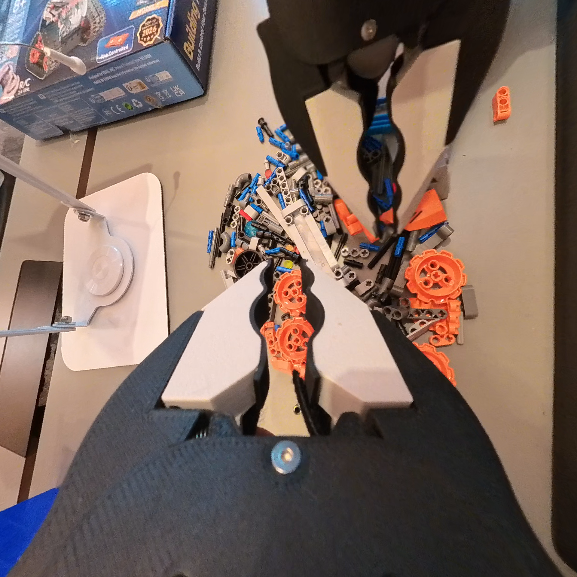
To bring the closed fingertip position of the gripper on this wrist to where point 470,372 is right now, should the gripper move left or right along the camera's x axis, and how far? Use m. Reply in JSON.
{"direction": "right", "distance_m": 0.130}

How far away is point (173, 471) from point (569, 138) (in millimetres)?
277

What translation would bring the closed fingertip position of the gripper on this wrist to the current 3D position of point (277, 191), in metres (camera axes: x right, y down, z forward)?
(-0.011, -0.077, 0.080)

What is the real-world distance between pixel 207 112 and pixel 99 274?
0.229 m

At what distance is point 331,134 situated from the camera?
0.128m

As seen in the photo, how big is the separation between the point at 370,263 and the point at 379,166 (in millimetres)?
86

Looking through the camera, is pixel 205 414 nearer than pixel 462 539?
No

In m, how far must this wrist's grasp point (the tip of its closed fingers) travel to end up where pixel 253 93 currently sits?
0.230

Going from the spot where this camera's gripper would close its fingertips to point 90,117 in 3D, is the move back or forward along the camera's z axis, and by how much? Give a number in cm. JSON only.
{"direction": "forward", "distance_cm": 17.2}

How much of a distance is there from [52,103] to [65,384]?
14.07 inches

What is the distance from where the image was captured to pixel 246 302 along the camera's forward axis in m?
0.099

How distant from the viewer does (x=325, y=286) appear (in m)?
0.108

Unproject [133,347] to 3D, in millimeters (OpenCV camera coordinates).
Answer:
(-172, 66, 270)

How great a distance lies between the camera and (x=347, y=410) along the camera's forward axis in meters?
0.065

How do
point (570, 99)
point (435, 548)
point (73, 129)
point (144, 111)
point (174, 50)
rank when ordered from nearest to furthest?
1. point (435, 548)
2. point (570, 99)
3. point (174, 50)
4. point (144, 111)
5. point (73, 129)

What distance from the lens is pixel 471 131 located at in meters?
0.191

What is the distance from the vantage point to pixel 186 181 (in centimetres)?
27.9

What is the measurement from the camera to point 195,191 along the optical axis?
273 mm

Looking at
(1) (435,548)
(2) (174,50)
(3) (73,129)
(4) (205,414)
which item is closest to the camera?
(1) (435,548)

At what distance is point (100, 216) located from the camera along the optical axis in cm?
30.0

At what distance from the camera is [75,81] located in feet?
0.913

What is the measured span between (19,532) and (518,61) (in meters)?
0.574

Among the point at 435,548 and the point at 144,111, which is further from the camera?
the point at 144,111

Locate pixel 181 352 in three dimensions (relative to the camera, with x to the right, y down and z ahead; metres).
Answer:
(-0.034, 0.020, 0.077)

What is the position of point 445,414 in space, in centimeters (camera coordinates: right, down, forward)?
(3.9, 3.1, 6.0)

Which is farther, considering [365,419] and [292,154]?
[292,154]

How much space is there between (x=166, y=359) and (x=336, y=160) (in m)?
0.131
